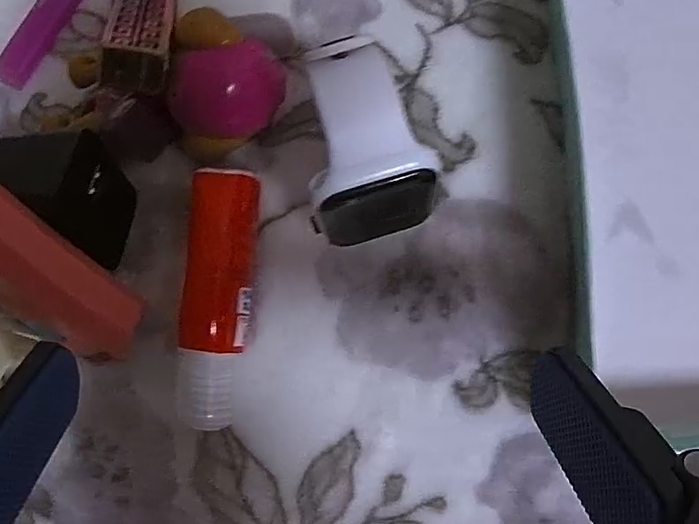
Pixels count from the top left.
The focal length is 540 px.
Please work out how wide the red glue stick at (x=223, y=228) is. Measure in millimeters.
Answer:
Around 20 millimetres
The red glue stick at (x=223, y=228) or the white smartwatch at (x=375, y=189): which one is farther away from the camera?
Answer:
The red glue stick
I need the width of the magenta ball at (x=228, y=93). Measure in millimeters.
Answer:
Around 35 millimetres
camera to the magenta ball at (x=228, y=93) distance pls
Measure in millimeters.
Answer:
Around 156 millimetres
